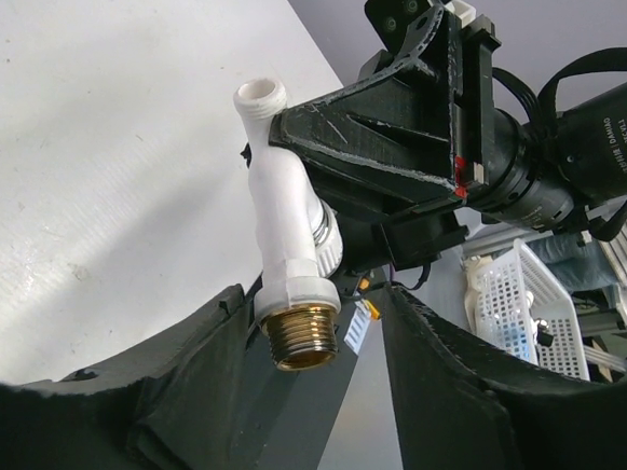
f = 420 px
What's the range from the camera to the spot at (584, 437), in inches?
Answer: Close to 1.6 inches.
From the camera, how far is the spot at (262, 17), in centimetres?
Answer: The camera is 56.2 centimetres from the spot at (262, 17).
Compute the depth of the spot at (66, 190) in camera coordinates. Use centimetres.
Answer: Approximately 31.0 centimetres.
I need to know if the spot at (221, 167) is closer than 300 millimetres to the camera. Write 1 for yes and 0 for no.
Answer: 0
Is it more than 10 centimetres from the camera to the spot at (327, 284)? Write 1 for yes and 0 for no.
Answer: 1
